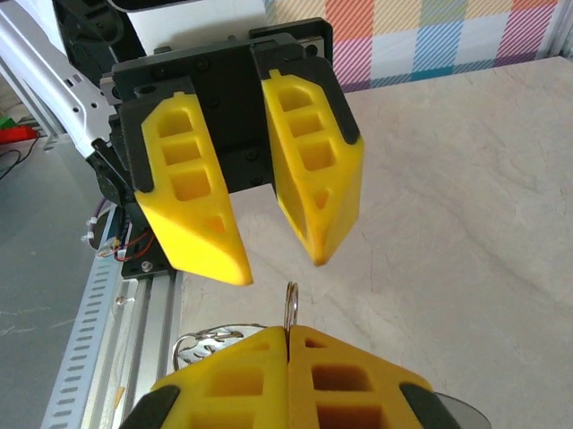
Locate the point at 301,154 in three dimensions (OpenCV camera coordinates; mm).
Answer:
(6, -19, 110)

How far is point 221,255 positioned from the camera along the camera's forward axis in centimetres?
9.4

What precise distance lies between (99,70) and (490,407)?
1.341 ft

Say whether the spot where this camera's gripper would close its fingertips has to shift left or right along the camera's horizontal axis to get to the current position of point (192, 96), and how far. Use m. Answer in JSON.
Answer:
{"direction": "left", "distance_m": 0.033}

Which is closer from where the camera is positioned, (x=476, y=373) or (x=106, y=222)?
(x=476, y=373)

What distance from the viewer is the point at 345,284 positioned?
1.311 ft

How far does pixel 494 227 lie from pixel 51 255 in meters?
0.58

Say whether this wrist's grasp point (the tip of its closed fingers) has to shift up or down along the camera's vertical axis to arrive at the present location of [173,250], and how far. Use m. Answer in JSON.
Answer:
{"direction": "up", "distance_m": 0.025}

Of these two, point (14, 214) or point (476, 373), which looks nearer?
point (476, 373)

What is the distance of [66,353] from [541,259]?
536 millimetres

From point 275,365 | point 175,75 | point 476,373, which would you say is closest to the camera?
point 275,365

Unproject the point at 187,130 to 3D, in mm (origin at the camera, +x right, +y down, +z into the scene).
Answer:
(-32, -29, 119)

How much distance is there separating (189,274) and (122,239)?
128 millimetres

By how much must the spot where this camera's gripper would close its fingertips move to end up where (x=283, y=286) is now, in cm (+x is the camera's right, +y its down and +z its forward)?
(0.0, 4.7, 31.5)

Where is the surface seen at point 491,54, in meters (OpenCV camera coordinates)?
(0.431, -0.331, 0.716)

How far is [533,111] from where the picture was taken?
56.7cm

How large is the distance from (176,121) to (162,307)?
34.0 cm

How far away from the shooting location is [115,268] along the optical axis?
17.96 inches

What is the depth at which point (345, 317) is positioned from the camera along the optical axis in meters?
0.37

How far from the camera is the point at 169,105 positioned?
0.387 ft

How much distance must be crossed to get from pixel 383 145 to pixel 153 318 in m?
0.41

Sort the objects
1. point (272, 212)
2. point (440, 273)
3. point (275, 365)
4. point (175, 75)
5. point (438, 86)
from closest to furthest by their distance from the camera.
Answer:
point (275, 365) < point (175, 75) < point (440, 273) < point (272, 212) < point (438, 86)

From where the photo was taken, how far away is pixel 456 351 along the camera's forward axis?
1.099 feet

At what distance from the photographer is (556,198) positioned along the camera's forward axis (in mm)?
441

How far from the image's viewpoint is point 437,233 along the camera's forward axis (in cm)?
42.9

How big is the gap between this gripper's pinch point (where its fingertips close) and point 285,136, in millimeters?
62
